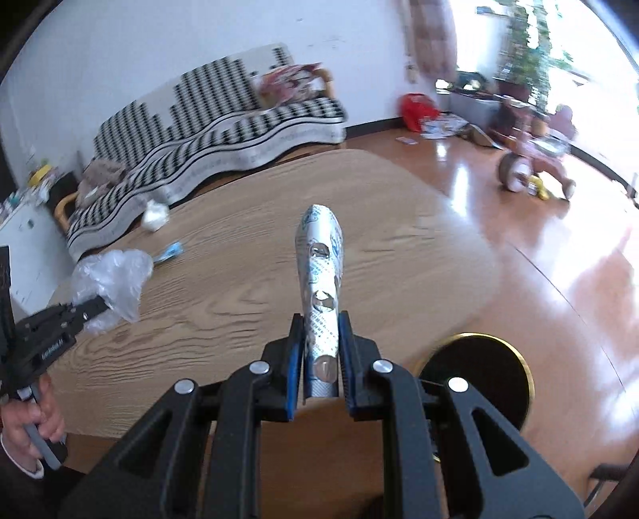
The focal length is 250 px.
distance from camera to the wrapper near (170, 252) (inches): 15
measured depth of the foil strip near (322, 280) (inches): 4
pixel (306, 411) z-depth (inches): 8
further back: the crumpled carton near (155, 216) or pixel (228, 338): crumpled carton near (155, 216)
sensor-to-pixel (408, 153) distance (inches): 60
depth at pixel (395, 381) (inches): 3
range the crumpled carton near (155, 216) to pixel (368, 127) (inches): 77
